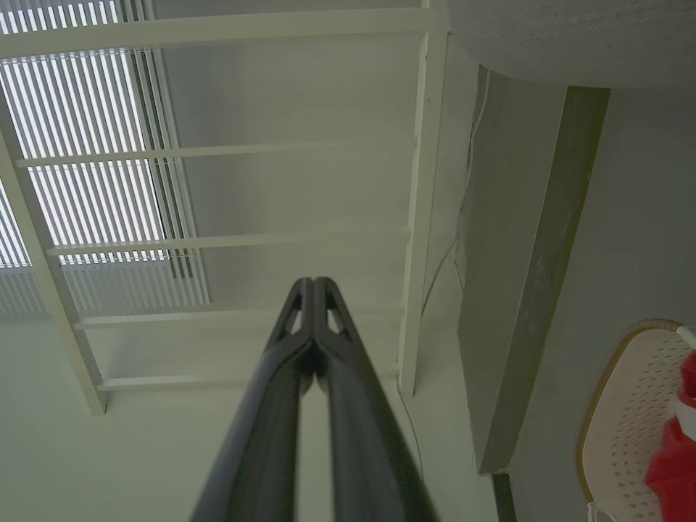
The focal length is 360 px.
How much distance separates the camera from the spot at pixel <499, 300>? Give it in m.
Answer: 0.797
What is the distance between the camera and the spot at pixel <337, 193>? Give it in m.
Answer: 0.990
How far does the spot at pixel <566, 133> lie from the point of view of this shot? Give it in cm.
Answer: 58.9
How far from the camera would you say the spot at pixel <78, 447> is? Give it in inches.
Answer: 33.0
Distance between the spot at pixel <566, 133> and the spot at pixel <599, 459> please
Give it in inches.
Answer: 18.6
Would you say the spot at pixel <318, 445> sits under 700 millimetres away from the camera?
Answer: No
